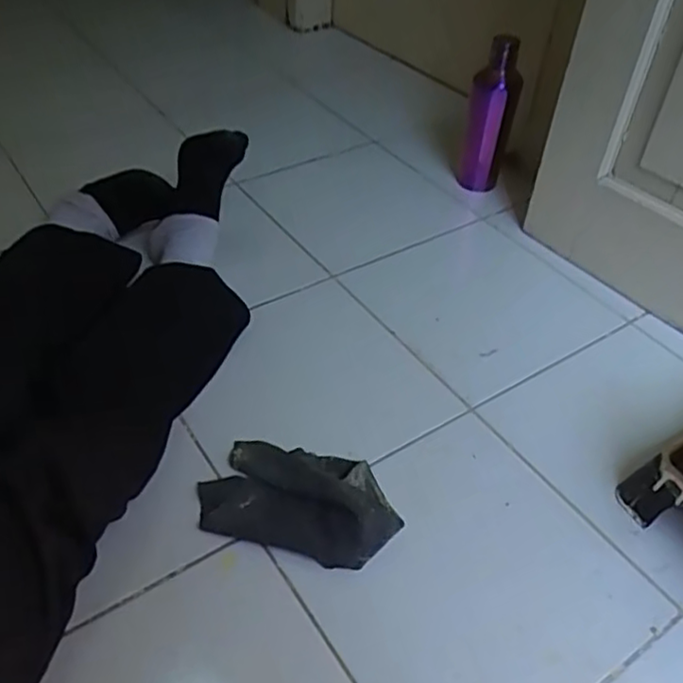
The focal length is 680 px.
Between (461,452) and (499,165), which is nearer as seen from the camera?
(461,452)

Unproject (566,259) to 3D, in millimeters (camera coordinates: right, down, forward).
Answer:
(350, -128, 1065)

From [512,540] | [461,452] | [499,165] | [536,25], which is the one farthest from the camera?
[499,165]

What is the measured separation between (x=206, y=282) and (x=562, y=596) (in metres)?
0.547

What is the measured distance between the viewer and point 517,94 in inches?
41.99

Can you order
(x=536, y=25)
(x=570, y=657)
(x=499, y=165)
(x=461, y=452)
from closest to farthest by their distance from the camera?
(x=570, y=657), (x=461, y=452), (x=536, y=25), (x=499, y=165)

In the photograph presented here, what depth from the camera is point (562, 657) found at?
2.001ft

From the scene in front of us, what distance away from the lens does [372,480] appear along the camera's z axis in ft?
2.371

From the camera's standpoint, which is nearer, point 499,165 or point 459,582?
point 459,582

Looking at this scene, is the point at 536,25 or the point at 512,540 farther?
the point at 536,25

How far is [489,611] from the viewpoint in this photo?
25.02 inches

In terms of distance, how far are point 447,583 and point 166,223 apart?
23.31 inches

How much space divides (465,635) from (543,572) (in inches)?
4.18

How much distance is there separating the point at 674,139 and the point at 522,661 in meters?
0.634

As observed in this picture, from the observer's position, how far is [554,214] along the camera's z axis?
101.2 centimetres

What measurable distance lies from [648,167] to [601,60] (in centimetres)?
14.7

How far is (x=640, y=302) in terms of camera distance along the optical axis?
1.007 m

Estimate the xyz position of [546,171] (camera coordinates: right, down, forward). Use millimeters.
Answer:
(293, -243, 981)

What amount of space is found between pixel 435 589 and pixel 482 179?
0.729m

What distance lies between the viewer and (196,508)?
27.53 inches

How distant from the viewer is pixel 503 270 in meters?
1.004

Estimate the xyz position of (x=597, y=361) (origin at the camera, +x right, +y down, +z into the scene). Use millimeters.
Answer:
(328, 26, 877)

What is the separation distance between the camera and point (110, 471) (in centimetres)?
64.7
